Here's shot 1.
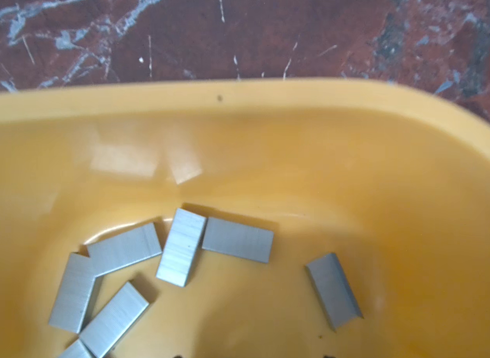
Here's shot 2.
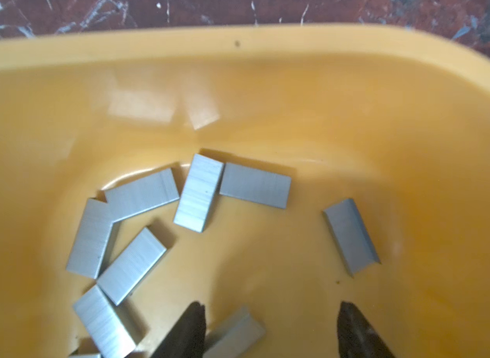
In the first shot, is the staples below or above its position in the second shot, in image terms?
Below
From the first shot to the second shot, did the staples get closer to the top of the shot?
Yes
